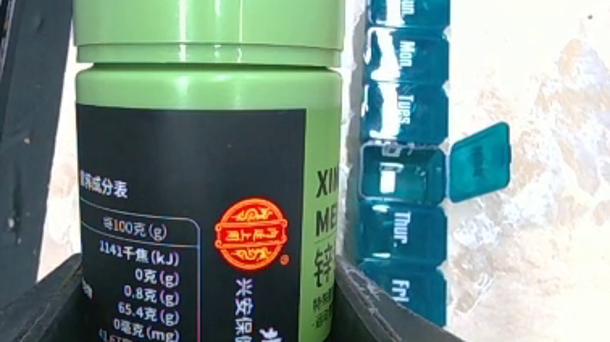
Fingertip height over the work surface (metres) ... 0.154
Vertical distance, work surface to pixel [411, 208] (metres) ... 0.022
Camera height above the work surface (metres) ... 0.303
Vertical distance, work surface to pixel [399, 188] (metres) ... 0.018
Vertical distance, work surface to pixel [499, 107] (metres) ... 0.000
